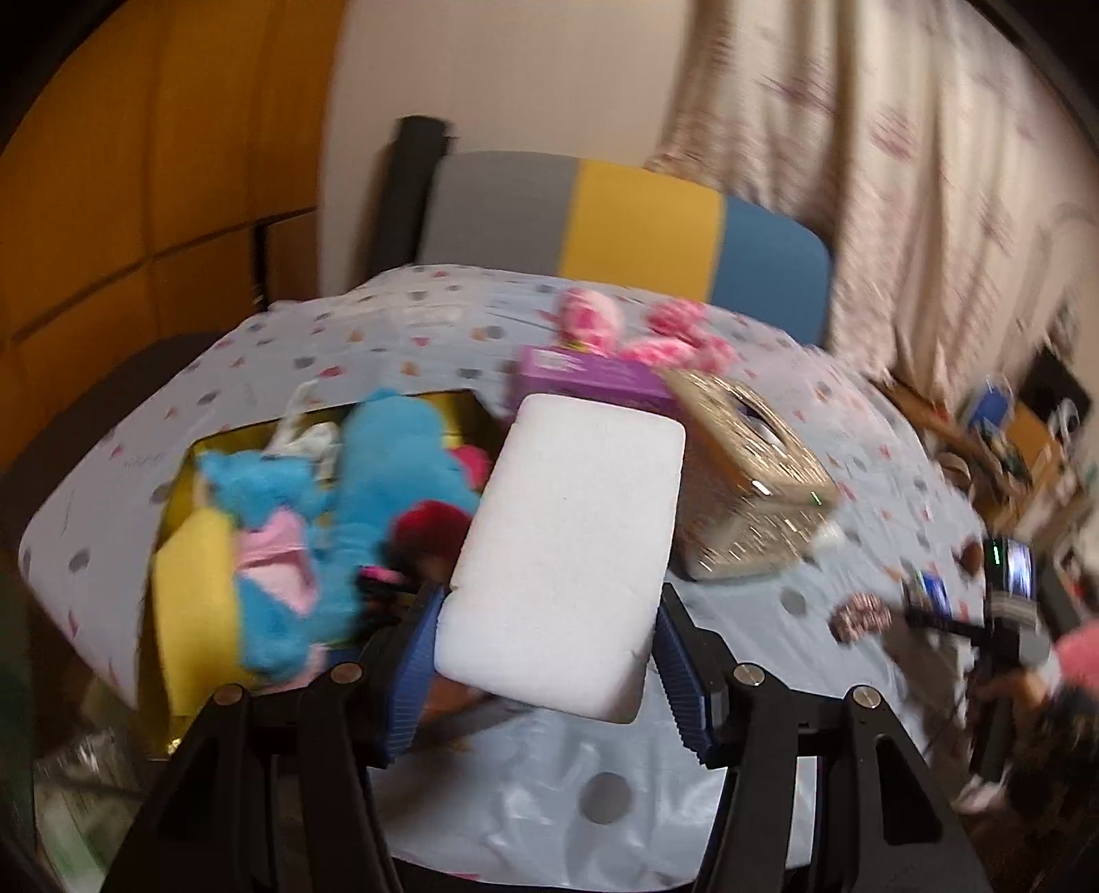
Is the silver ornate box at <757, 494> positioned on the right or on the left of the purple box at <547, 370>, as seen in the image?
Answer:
Right.
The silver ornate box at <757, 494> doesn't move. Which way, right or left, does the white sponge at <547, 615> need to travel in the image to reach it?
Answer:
Right.
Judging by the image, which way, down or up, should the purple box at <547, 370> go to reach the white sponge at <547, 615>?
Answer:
Down.
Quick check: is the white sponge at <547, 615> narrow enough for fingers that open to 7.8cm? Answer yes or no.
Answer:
Yes.
